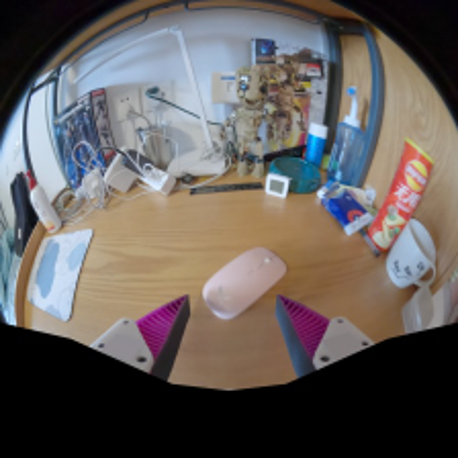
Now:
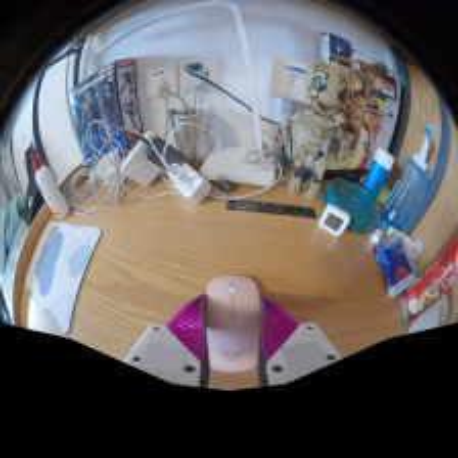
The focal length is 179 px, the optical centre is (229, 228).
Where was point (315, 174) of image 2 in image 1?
[257, 156]
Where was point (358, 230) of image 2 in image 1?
[303, 189]
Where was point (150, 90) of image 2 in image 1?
[119, 115]
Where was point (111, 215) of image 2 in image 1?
[99, 218]
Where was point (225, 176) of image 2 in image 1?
[186, 171]
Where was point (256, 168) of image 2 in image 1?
[210, 162]
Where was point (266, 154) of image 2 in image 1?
[216, 150]
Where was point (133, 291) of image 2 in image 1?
[125, 263]
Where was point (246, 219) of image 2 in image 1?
[206, 198]
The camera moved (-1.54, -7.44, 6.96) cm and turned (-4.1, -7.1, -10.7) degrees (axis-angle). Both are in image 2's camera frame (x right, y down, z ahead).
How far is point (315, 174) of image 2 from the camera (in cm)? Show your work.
Match in image 1: (257, 156)
Lens distortion: too large to triangulate
Depth ≈ 28.8 cm
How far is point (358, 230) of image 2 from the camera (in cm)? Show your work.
Match in image 1: (303, 189)
Lens distortion: too large to triangulate
Depth ≈ 25.8 cm
